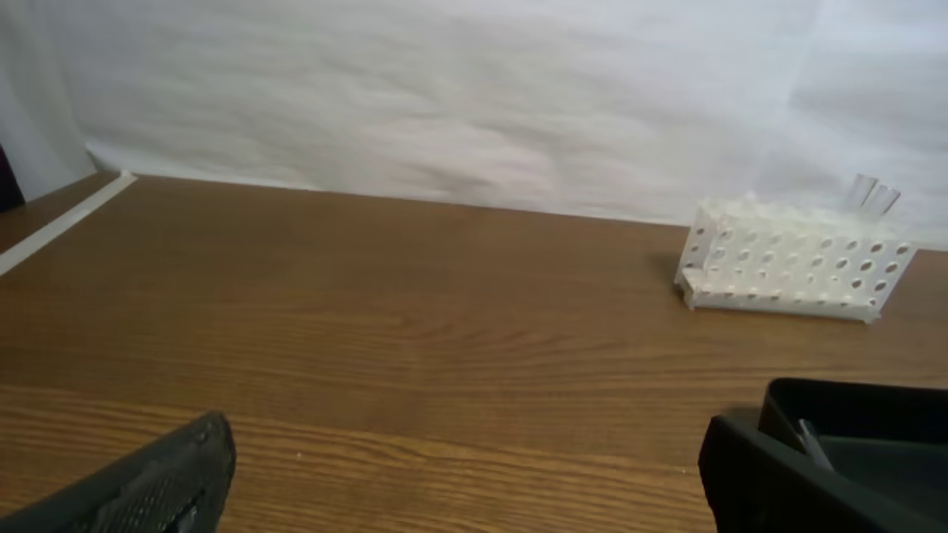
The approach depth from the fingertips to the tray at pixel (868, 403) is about 19cm.
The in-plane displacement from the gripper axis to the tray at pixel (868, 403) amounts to 26cm right and 15cm down.
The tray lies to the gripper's right.
